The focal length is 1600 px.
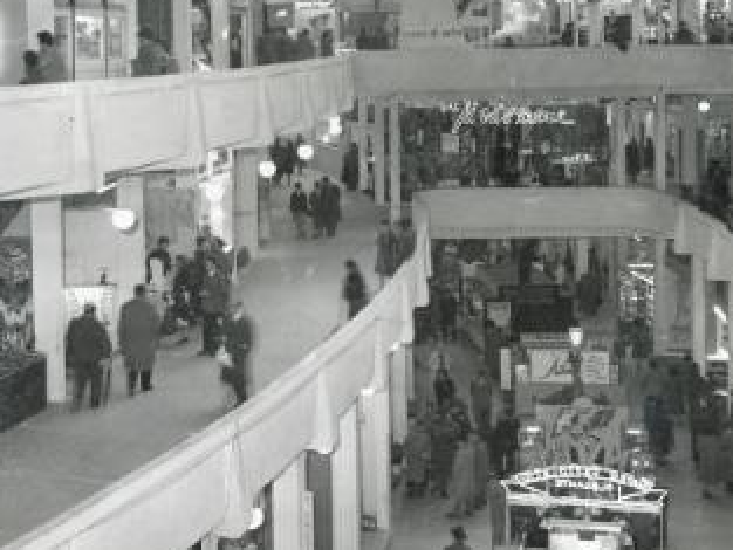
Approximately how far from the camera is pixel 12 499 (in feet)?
53.2

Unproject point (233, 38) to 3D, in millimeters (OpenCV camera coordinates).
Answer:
(-2952, -5239, 35381)

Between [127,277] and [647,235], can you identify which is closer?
[127,277]

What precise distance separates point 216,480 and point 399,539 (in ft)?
36.2

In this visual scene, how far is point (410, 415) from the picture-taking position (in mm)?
34520

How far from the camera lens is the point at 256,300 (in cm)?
2795

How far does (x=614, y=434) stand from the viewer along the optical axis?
1071 inches

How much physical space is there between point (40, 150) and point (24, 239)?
394 cm

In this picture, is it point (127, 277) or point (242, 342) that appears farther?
point (127, 277)

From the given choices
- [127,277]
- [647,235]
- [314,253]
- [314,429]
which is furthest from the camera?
[647,235]

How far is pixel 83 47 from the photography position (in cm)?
2405

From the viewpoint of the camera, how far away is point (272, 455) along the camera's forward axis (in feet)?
59.5

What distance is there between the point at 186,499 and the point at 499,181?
28.9 metres

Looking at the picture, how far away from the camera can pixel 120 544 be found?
13770 millimetres

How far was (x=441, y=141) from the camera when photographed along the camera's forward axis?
46.0 meters

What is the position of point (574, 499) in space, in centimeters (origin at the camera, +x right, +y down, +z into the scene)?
(299, 324, 2335)

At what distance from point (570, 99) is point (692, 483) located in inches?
614

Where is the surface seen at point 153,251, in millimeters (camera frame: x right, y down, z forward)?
(-3489, -385, 26085)

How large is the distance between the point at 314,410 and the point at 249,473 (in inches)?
125

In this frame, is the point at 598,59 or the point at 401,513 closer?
the point at 401,513

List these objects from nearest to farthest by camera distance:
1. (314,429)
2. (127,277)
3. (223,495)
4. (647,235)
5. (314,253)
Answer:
(223,495) < (314,429) < (127,277) < (314,253) < (647,235)

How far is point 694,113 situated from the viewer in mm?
45274

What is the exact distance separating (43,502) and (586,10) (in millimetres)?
38442
